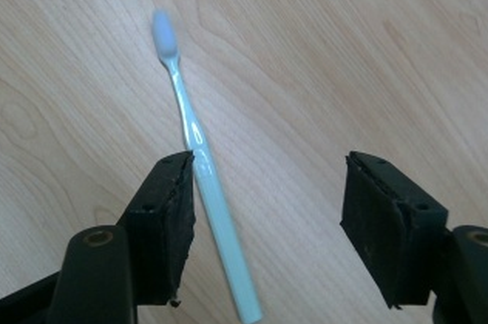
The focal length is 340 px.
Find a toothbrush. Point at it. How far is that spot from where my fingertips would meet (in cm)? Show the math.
Where the fingertips would meet: at (268, 175), depth ≈ 11.2 cm
Toothbrush: at (223, 229), depth ≈ 19.1 cm
Ahead = object depth - fingertip depth = 19.1 - 11.2 = 7.9 cm
Right of the fingertips ≈ -1.9 cm
Down from the fingertips ≈ 3.5 cm
Straight-line distance = √(ahead² + right² + down²) = √(7.9² + (-1.9)² + 3.5²) = 8.8 cm
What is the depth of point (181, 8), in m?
0.211
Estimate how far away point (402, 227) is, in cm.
7.0
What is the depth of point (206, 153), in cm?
19.8
